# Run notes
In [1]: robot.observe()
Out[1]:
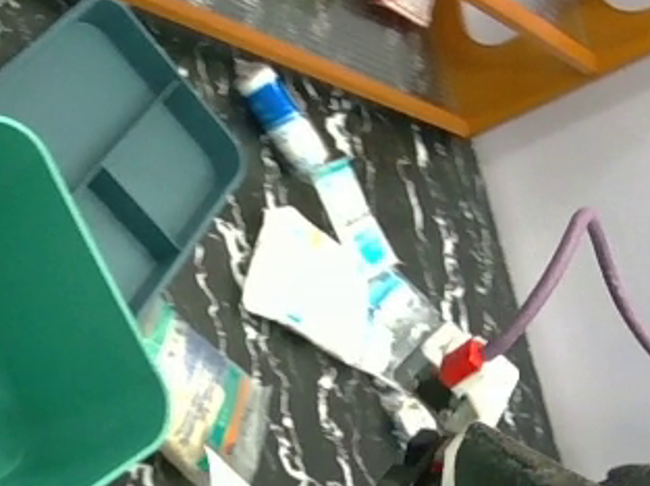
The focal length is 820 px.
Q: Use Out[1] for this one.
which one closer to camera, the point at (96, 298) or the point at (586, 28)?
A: The point at (96, 298)
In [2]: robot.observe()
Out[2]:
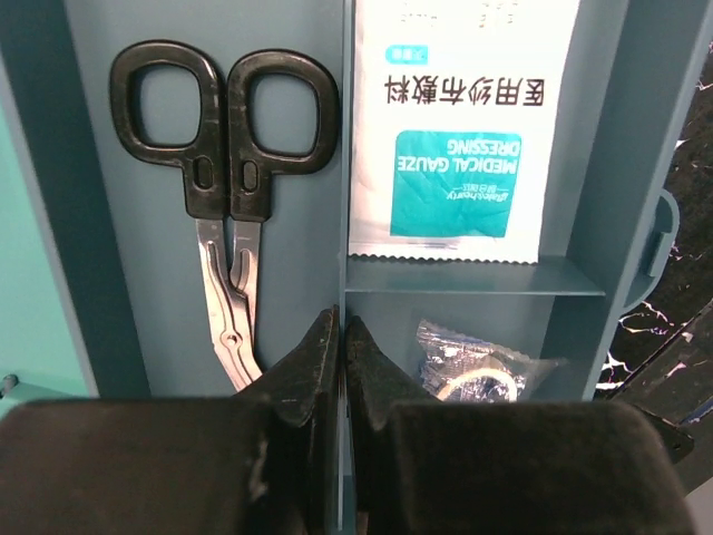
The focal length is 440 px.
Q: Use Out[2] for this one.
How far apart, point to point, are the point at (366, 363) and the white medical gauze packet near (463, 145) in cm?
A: 7.0 cm
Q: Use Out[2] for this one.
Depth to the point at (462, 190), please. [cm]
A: 13.0 cm
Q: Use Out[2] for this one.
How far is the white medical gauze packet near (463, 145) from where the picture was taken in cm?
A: 12.6 cm
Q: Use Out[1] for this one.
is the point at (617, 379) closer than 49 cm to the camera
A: No
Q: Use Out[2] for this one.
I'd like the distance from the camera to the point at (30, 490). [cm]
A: 2.9 cm
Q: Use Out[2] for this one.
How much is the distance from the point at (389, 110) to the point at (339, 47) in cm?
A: 2.3 cm
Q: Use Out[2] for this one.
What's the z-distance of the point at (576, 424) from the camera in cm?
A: 3.2 cm
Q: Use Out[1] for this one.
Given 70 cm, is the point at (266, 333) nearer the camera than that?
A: Yes
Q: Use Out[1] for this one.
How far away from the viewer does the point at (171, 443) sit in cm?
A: 46.4 cm
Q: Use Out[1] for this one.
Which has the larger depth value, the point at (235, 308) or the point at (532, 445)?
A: The point at (532, 445)
